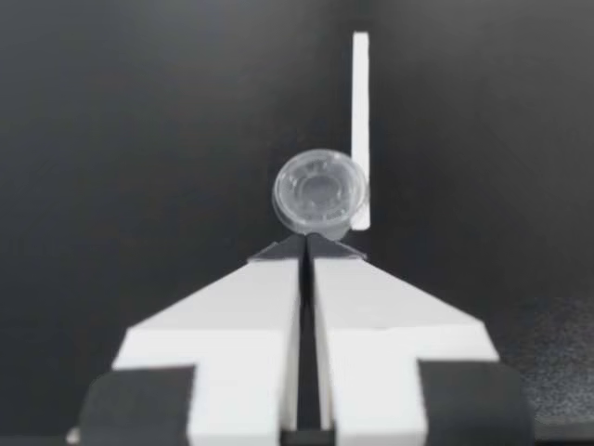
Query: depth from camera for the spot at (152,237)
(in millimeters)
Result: 305 millimeters.
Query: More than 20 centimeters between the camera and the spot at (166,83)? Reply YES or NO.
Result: YES.
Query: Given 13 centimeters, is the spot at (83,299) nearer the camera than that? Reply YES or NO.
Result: NO.
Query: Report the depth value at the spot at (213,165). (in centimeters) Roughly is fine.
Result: 33 centimeters.
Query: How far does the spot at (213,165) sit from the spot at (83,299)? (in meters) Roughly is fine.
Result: 0.10 meters.
